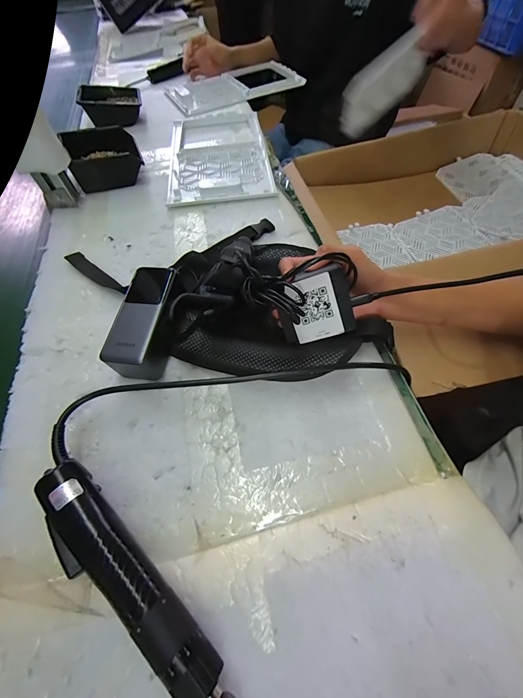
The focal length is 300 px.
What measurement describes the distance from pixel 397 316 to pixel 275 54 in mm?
1120

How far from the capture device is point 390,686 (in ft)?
0.704

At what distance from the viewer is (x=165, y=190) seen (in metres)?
0.584

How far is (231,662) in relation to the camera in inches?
8.86

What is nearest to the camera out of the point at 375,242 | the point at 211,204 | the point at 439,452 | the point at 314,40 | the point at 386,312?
the point at 439,452

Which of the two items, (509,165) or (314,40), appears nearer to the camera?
(509,165)

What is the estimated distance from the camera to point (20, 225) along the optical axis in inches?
24.46

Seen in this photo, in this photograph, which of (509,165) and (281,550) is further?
(509,165)

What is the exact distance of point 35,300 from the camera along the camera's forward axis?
42.7cm

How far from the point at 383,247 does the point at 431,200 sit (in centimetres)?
32.0

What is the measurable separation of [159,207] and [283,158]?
2.145 ft

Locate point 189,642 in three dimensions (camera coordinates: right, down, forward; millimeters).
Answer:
(-50, 204, 210)

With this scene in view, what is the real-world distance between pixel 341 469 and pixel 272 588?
0.114 metres

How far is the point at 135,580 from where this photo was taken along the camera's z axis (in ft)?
0.750

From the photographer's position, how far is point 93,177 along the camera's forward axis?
22.01 inches

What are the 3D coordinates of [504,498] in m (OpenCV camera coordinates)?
(0.305, 0.188, 0.381)

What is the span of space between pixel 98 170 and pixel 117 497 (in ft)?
1.827

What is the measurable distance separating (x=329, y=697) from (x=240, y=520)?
0.128 m

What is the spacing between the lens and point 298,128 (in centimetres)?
101.5

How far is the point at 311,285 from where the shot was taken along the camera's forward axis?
313 millimetres

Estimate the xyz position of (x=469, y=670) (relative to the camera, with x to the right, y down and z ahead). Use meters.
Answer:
(0.148, 0.229, 0.216)

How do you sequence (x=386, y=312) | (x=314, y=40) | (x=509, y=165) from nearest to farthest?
(x=386, y=312), (x=509, y=165), (x=314, y=40)
